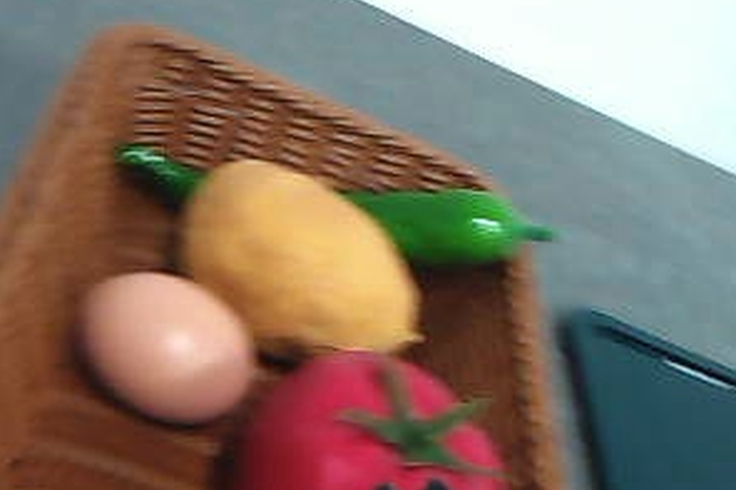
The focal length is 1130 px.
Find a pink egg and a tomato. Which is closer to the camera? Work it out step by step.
Pink egg: pixel (162, 342), depth: about 35.4 cm
Tomato: pixel (351, 424), depth: about 31.8 cm
Comparison: 31.8 < 35.4
Answer: tomato
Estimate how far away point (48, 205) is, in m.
0.352
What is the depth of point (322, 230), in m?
0.400
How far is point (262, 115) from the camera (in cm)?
48.0
